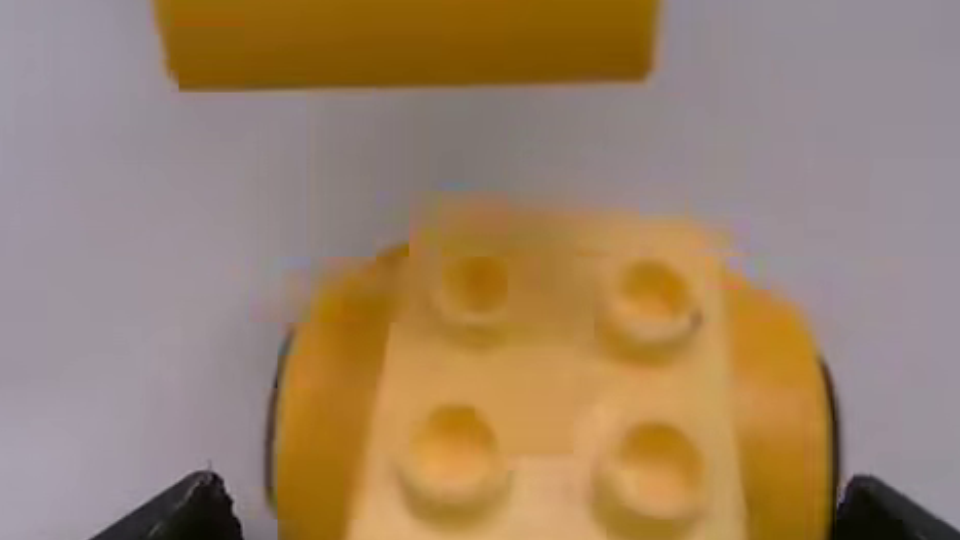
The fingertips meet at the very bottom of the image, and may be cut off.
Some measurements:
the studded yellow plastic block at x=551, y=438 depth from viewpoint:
67 millimeters
